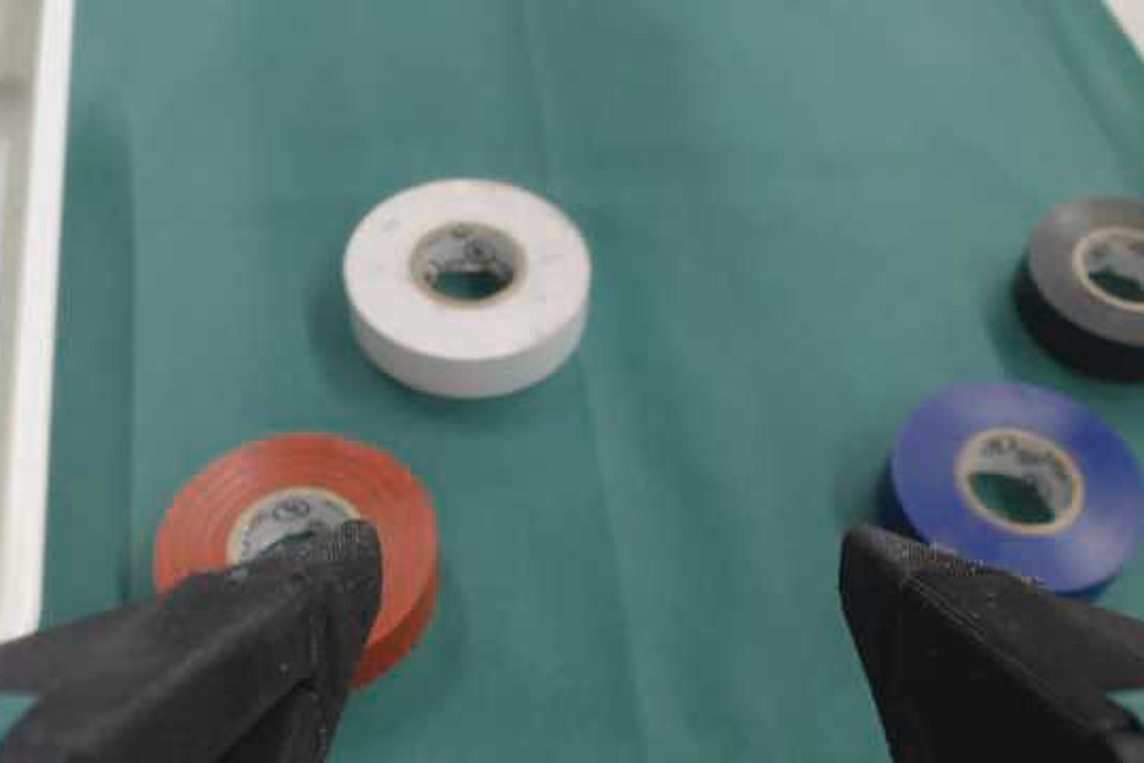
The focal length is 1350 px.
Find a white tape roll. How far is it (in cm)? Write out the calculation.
Pixel: (467, 270)
Endpoints: (346, 289), (587, 289)
Span in the image = 587 - 346 = 241 px
True span ≈ 7.4 cm
Distance = focal length × true span / span in the image = 1350 × 7.4 / 241 = 41.5 cm
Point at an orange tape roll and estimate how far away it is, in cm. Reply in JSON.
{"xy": [287, 486], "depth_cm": 36.8}
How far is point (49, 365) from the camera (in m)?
0.358
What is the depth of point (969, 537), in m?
0.379
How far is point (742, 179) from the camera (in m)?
0.479
